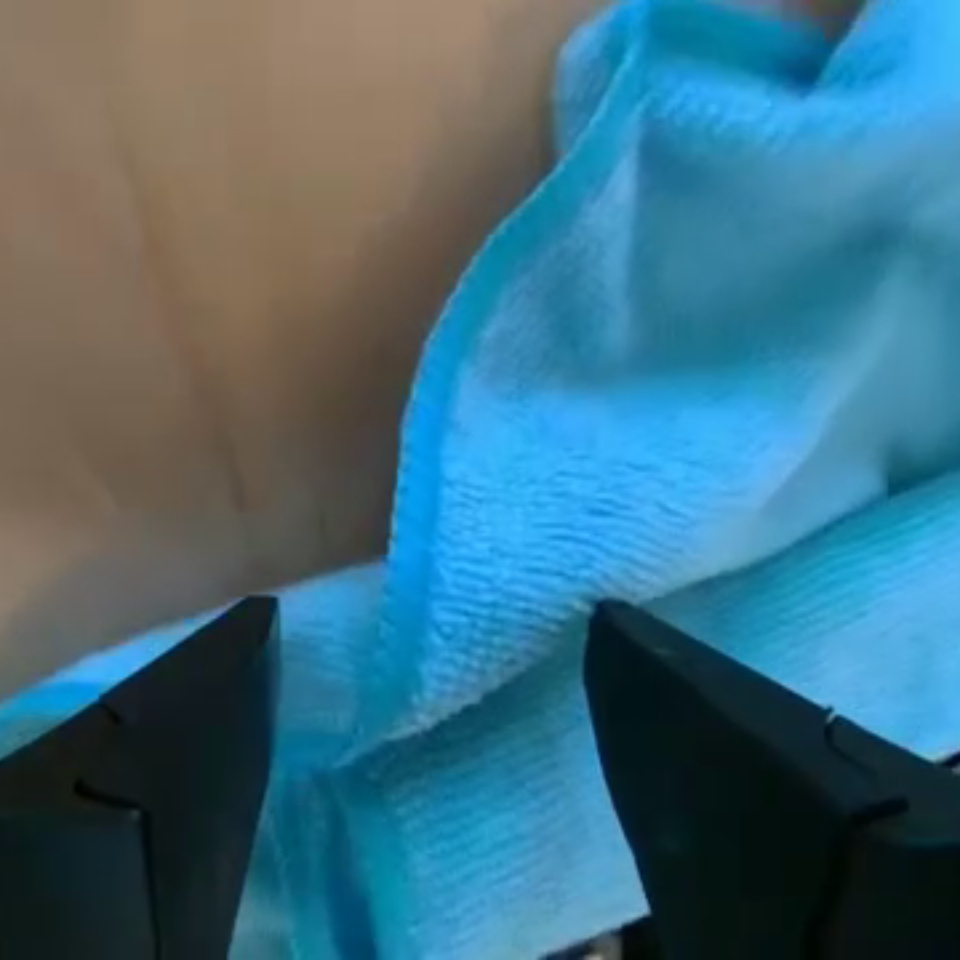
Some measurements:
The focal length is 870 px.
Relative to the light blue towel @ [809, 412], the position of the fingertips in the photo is lower.
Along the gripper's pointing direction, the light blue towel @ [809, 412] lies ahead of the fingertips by 0.028 metres.
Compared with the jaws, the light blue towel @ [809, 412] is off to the right.
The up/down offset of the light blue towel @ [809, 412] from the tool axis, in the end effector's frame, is 0.023 metres up.
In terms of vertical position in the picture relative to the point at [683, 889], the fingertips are further up.
